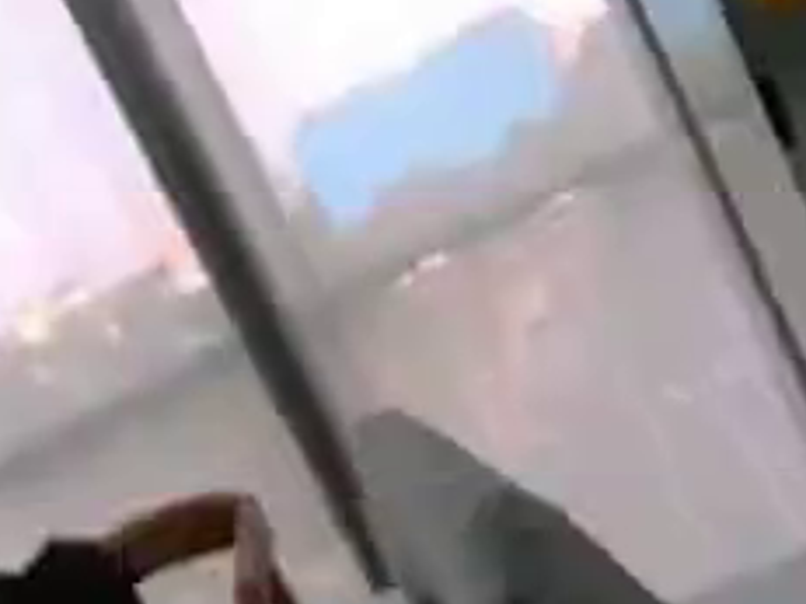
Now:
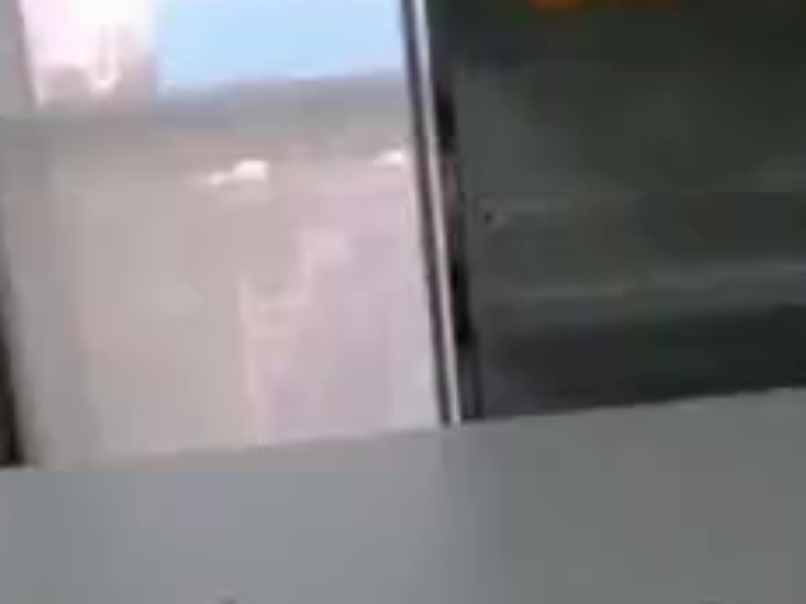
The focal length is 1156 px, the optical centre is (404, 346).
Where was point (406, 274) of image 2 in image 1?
[727, 311]
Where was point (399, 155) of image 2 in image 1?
[682, 202]
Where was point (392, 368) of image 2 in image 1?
[744, 406]
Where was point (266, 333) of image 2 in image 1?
[611, 414]
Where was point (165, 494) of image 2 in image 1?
out of view
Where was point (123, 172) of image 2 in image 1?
[428, 312]
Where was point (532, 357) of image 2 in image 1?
out of view
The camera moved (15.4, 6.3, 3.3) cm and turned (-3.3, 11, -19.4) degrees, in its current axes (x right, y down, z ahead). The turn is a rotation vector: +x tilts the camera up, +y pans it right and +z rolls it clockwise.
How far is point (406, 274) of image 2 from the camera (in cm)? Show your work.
Match in image 1: (727, 311)
Lens distortion: small
With the camera's turn undone = (727, 311) rotated by (3.3, -11, 19.4) degrees = (506, 317)
Shift in x = 506 - 406 = 100 px
Pixels from centre = 506 - 404 = 102 px
Depth = (focal length · move right - pixels from centre · move ahead) / shift = (1156 · 15.4 - 102 · 3.3) / 100 = (17802.4 - 336.6) / 100 = 17465.8 / 100 = 174.7 cm
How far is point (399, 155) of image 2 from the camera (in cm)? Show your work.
Match in image 1: (682, 202)
Lens distortion: small
With the camera's turn undone = (682, 202) rotated by (3.3, -11, 19.4) degrees = (502, 202)
Shift in x = 502 - 399 = 103 px
Pixels from centre = 502 - 404 = 98 px
Depth = (focal length · move right - pixels from centre · move ahead) / shift = (1156 · 15.4 - 98 · 3.3) / 103 = (17802.4 - 323.4) / 103 = 17479 / 103 = 169.7 cm
